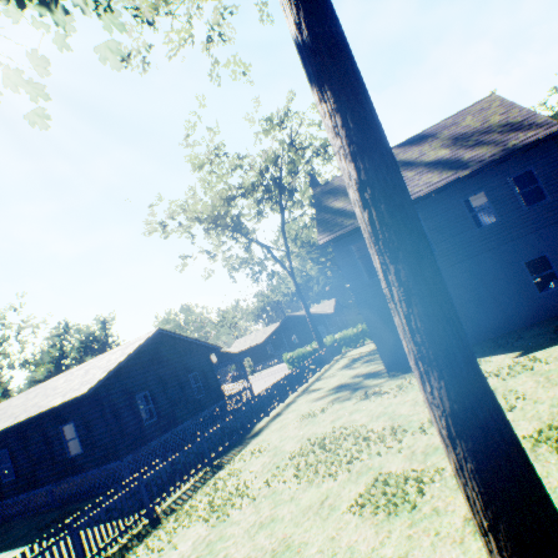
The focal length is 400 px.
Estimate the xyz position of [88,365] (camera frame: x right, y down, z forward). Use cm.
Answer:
(-1158, 521, 2383)

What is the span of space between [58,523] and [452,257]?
19.8 m

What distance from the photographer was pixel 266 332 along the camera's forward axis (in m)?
72.6

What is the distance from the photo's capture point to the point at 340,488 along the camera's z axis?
333 inches

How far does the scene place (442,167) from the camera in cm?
1919

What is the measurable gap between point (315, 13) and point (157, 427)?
21109 millimetres

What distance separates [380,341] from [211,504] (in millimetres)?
11273

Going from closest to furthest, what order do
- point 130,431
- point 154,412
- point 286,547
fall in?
1. point 286,547
2. point 130,431
3. point 154,412

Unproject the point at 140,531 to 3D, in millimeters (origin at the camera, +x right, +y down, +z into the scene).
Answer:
(-3777, 6851, 10739)

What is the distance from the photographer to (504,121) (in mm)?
19319

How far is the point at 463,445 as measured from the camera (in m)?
3.16

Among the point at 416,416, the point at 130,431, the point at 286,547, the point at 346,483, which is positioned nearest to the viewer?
the point at 286,547

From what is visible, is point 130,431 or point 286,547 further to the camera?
point 130,431

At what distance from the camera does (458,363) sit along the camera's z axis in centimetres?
319

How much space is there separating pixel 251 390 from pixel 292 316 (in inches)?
1273

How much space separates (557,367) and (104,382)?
17917 millimetres

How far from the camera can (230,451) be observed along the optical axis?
16157 millimetres

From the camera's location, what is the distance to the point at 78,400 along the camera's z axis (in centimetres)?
1893

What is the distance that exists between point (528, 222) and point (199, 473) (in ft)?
54.5

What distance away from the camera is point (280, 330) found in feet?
211

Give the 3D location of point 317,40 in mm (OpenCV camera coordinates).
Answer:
(346, -2162, 3638)

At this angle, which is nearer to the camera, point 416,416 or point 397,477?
point 397,477

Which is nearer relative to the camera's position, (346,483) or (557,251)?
(346,483)
